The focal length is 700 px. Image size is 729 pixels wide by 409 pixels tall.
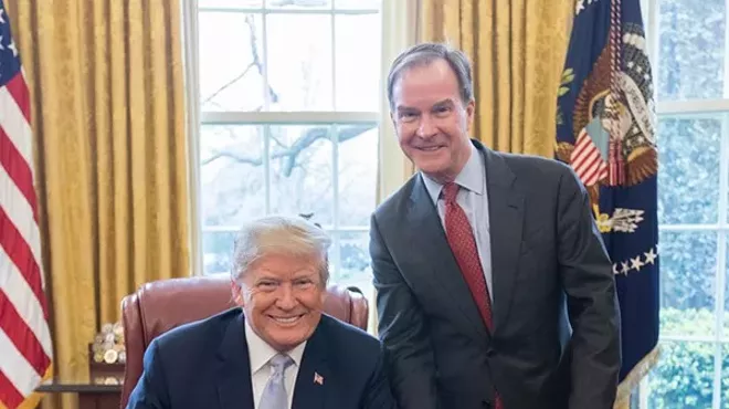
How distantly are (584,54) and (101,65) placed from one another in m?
1.64

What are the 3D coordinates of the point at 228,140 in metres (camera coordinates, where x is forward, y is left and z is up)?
(2.82, 0.55, 0.26)

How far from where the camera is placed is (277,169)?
285 cm

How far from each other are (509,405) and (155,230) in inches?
57.7

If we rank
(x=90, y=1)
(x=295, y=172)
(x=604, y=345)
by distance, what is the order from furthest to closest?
(x=295, y=172) > (x=90, y=1) > (x=604, y=345)

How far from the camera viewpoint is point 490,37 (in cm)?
244

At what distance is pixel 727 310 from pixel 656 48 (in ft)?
3.59

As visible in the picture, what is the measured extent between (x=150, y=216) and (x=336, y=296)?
934 mm

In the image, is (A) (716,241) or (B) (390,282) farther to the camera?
(A) (716,241)

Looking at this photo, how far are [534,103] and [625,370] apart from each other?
38.3 inches

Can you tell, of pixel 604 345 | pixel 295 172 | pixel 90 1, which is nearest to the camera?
pixel 604 345

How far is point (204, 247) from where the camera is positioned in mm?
2848

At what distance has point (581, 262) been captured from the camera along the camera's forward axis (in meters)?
1.47

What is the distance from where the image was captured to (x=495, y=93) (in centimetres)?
248

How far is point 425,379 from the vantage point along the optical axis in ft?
5.10

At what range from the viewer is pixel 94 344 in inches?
94.8

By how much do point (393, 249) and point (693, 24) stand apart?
1.87 meters

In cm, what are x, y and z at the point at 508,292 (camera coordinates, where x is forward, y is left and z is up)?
(149, -31, -19)

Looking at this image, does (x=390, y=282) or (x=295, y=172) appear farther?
(x=295, y=172)

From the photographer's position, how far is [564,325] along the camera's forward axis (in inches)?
64.0

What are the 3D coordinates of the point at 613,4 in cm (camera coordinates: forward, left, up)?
(230, -82, 65)

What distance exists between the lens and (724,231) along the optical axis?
9.11 ft

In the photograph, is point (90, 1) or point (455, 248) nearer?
point (455, 248)
